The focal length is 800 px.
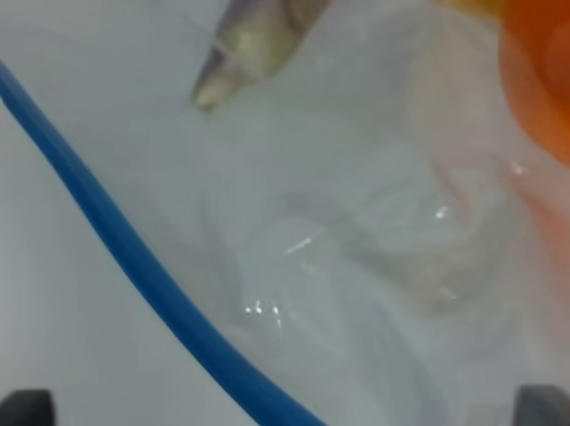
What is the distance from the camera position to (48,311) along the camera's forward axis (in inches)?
16.12

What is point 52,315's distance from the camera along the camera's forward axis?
1.337 feet

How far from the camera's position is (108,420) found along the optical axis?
0.384m

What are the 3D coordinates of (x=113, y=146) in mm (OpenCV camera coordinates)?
(-84, -33, 390)

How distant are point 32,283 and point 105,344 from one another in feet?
0.200

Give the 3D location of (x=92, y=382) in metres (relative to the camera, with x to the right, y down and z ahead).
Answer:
(-0.095, 0.084, 0.391)

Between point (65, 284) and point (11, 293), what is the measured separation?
0.143 ft

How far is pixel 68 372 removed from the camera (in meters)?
0.399

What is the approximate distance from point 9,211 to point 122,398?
0.412 feet

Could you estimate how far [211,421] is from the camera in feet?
1.142

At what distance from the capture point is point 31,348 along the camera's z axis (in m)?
0.415

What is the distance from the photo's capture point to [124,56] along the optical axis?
38.9 cm

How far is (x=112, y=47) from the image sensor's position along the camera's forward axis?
0.393 meters

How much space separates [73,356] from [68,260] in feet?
0.158

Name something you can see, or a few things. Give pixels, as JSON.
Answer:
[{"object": "strip", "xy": [164, 300]}]
